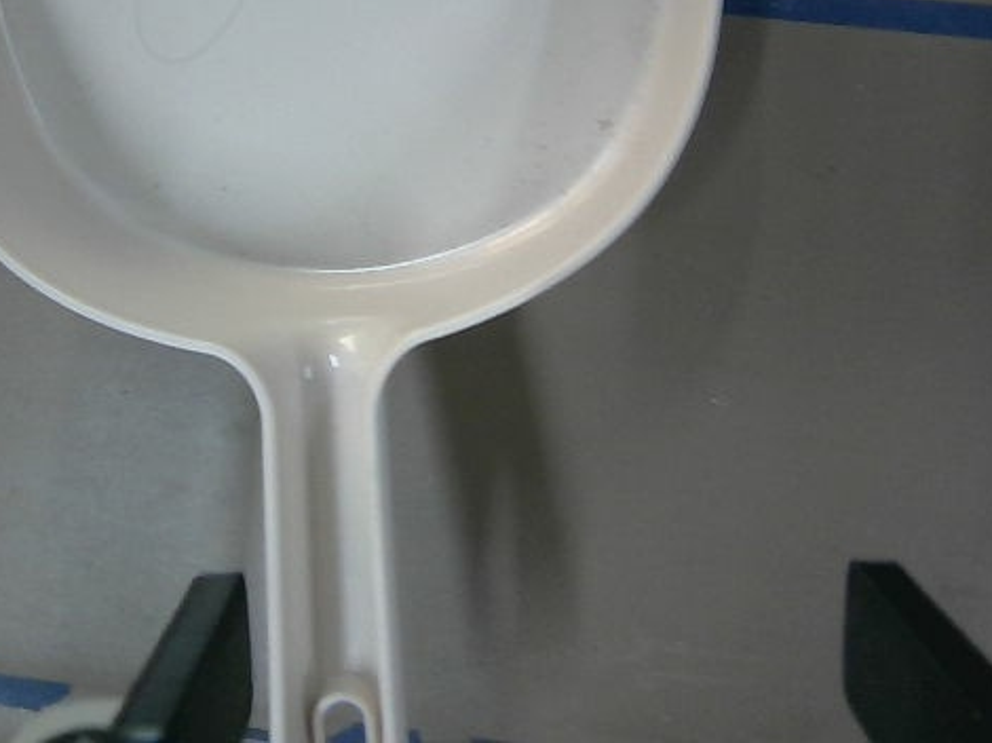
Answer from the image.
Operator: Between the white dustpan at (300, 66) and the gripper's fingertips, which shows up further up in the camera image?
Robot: The white dustpan at (300, 66)
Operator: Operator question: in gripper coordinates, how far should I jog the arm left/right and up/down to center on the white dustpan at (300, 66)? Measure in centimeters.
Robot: 6.0 cm to the left / 9.3 cm up
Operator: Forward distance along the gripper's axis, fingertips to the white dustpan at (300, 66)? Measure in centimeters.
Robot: About 13.4 cm
